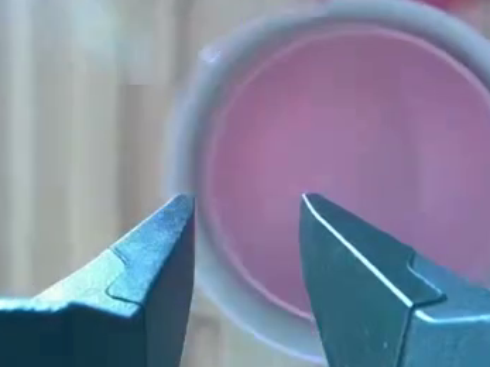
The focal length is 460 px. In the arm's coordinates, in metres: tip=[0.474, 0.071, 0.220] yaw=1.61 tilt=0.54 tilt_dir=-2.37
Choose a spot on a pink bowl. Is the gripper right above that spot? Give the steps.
Pink bowl: at (366, 164)
Where the gripper would land: (336, 182)
Error right in the image: about 0.021 m
Error up in the image: about 0.012 m
Image right, in the arm's axes = (cos(yaw), sin(yaw)) = (cos(1.61), sin(1.61)) = (-0.039, 0.999)
Image up, in the arm's axes = (-sin(yaw), cos(yaw)) = (-0.999, -0.039)
Move = error right * image right + error up * image up = 0.021 * (-0.039, 0.999) + 0.012 * (-0.999, -0.039) = (-0.013, 0.021) m
Target = tip + move = (0.474, 0.071) + (-0.013, 0.021) = (0.461, 0.092) m
Length of the move = sqrt((-0.013)^2 + 0.021^2) = 0.025 m
Lined up (within 0.02 m)? 0.025 >= 0.02, so no
